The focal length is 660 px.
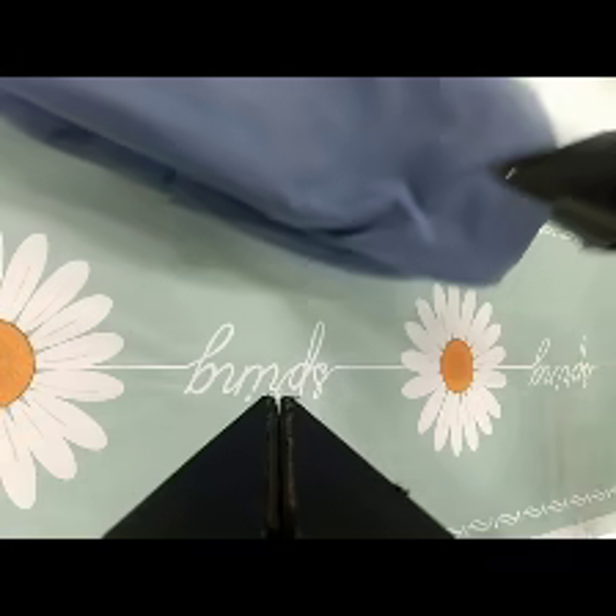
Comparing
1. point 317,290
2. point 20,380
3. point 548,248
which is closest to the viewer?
point 20,380

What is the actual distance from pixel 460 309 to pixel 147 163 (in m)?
0.252

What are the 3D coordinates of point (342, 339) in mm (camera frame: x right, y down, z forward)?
(33, 13, 400)

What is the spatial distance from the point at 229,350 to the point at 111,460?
83mm

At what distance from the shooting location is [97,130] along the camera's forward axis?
1.006ft

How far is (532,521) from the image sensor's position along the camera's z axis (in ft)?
1.664

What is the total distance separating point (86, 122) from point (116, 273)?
0.070 m

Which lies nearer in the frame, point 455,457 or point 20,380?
point 20,380

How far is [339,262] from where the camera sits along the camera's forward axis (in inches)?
15.89

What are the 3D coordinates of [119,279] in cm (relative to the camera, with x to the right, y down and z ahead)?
(-8.0, -1.9, 31.4)

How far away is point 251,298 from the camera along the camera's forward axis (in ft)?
1.184

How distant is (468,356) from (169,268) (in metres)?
0.243

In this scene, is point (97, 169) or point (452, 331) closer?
point (97, 169)

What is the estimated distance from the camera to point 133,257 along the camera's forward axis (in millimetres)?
319

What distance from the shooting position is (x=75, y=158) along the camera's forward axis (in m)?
0.306

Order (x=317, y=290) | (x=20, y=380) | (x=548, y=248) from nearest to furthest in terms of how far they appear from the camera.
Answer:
(x=20, y=380)
(x=317, y=290)
(x=548, y=248)

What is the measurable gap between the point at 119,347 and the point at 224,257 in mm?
77

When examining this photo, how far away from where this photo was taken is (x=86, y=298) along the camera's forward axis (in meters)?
0.303

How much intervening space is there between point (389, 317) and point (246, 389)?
12.1 cm

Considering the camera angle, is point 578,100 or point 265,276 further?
point 578,100

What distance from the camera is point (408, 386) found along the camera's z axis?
17.01 inches

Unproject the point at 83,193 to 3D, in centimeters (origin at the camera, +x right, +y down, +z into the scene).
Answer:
(-9.4, -5.8, 30.7)

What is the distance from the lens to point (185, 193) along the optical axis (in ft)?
1.117
